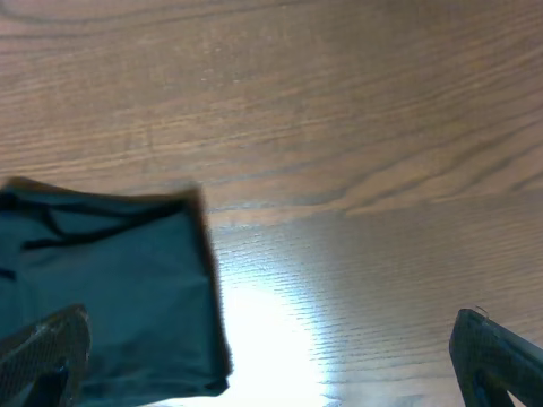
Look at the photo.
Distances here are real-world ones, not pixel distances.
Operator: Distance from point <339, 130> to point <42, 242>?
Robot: approx 30.1cm
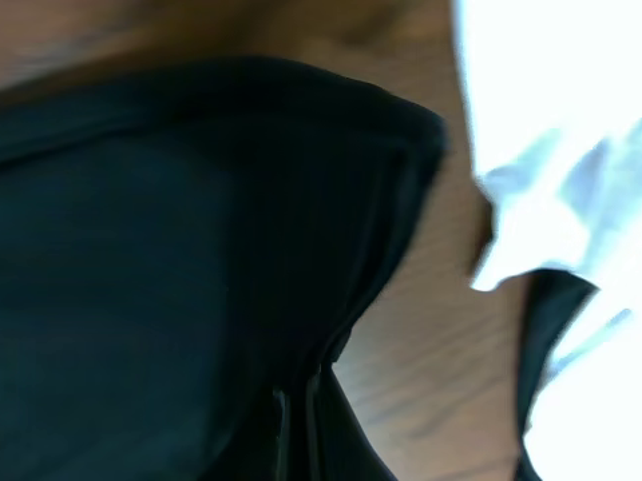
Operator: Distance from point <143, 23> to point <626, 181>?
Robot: approx 17.7cm
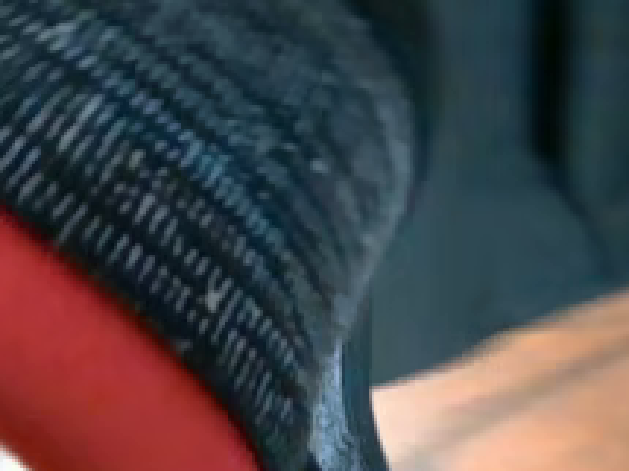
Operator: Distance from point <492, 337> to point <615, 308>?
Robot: approx 4.3cm
